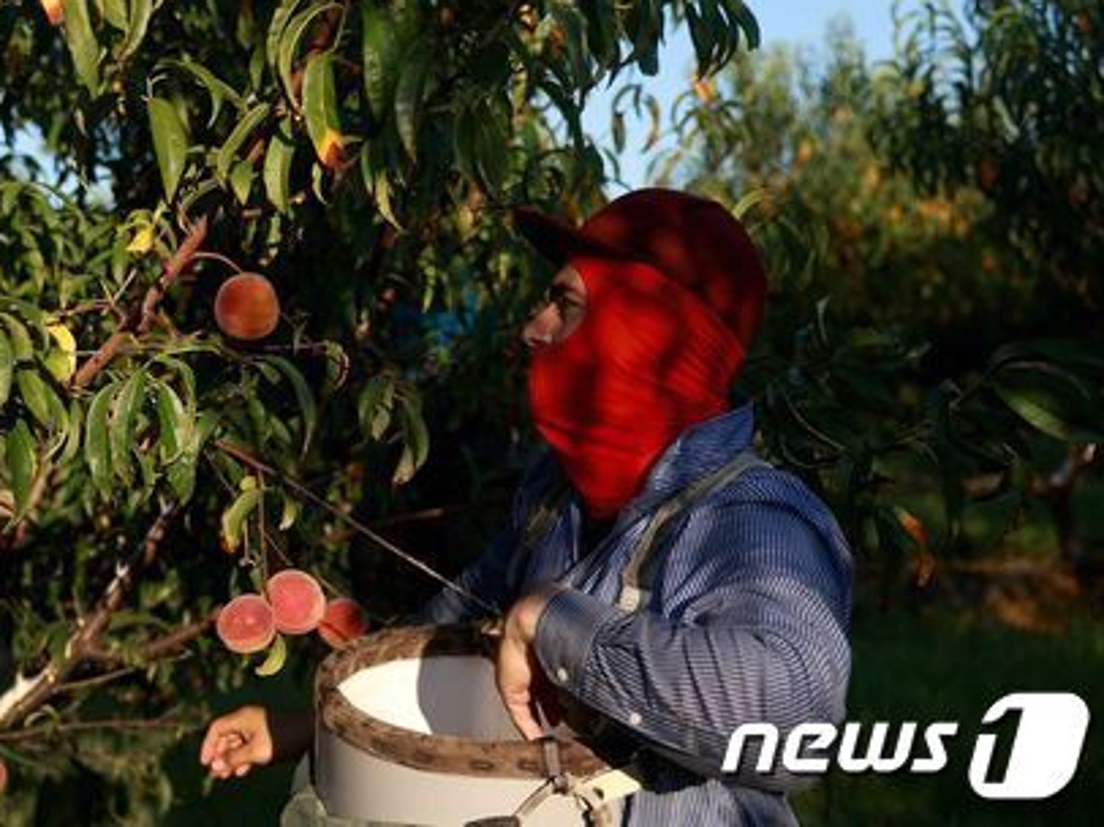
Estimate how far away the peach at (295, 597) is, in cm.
240.2
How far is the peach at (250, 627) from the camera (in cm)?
239.1
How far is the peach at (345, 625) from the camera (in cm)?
257.6
